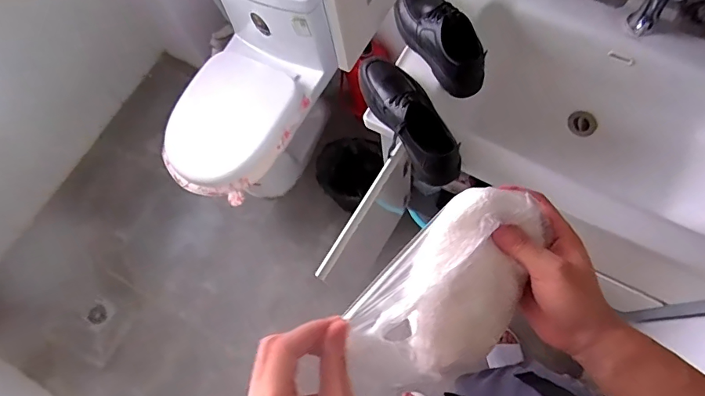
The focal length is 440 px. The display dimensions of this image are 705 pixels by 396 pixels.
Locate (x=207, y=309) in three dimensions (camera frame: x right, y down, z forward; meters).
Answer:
(-0.494, 0.384, 1.554)

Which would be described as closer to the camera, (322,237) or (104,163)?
(322,237)

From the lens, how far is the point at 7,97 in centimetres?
163.3

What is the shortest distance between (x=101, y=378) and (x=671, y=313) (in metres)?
1.634

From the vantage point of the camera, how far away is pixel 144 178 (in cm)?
193.0

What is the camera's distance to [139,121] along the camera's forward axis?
195.9cm

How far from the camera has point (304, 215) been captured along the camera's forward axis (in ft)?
5.348

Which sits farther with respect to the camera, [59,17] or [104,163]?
[104,163]

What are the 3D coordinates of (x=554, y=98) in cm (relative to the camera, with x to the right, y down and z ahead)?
(49.8, -24.6, 104.9)

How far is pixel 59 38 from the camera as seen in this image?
1.704 m

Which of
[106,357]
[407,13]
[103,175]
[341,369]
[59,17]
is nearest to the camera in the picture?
[341,369]

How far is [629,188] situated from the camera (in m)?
1.032

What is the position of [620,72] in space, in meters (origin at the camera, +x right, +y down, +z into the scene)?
(0.582, -0.272, 0.911)

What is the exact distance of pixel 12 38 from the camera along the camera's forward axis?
1.590m

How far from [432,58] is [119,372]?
1.370 metres

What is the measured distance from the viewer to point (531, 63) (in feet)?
3.439

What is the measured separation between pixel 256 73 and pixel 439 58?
754 mm

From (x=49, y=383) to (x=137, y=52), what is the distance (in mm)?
1284

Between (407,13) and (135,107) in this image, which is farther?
(135,107)

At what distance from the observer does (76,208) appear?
5.847 ft

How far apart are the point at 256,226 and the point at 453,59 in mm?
1007

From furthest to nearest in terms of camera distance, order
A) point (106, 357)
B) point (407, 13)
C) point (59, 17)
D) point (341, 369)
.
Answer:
point (59, 17), point (106, 357), point (407, 13), point (341, 369)

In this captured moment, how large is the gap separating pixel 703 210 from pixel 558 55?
48.0 cm
